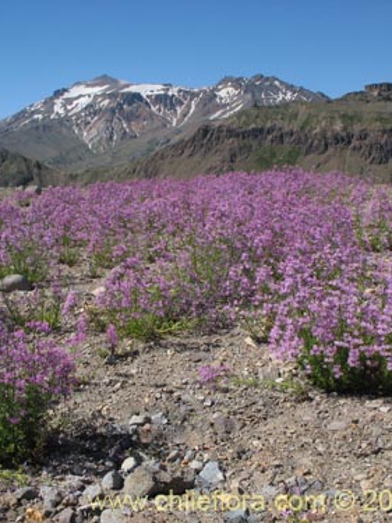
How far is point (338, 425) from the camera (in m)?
5.748
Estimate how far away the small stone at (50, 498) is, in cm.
487.5
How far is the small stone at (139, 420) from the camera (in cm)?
615.6
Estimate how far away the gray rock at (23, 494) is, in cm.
495.3
